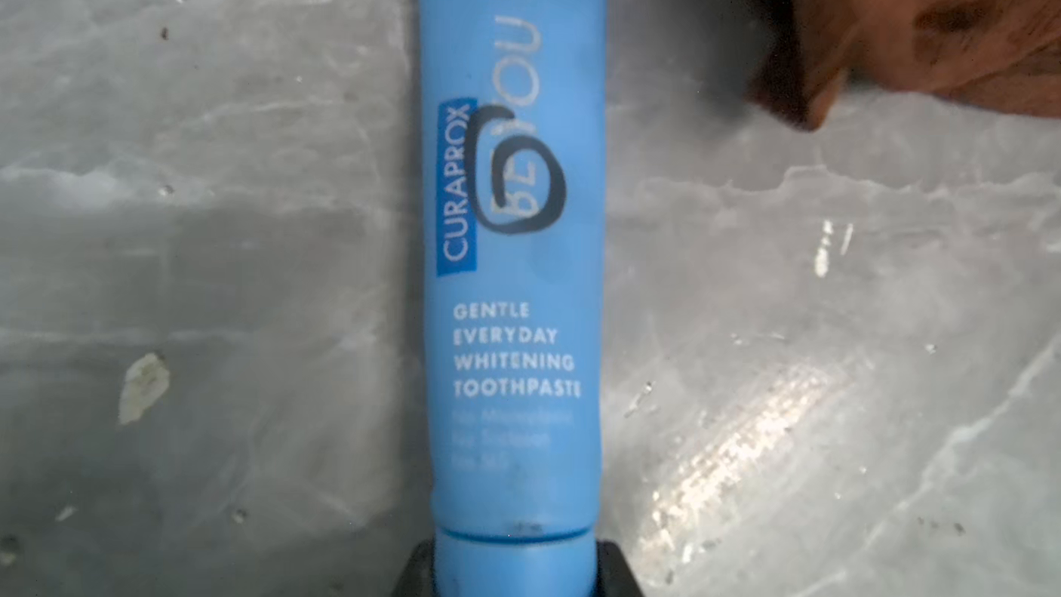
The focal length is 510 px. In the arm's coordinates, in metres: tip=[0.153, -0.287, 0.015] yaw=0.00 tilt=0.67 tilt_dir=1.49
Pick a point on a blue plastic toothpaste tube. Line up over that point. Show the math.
Blue plastic toothpaste tube: pixel (510, 216)
Where the gripper would land: (529, 565)
Offset right in the image ≈ -0.004 m
Offset up in the image ≈ 0.058 m
Image right, in the arm's axes = (cos(yaw), sin(yaw)) = (cos(0.00), sin(0.00)) = (1.000, 0.000)
Image up, in the arm's axes = (-sin(yaw), cos(yaw)) = (0.000, 1.000)
Move = offset right × image right + offset up × image up = -0.004 × (1.000, 0.000) + 0.058 × (0.000, 1.000) = (-0.004, 0.058) m
Goal = tip + move = (0.153, -0.287) + (-0.004, 0.058) = (0.149, -0.229) m
Distance to move = √((-0.004)² + 0.058²) = 0.058 m
Lined up to begin with (within 0.02 m)? 0.058 ≥ 0.02, so no
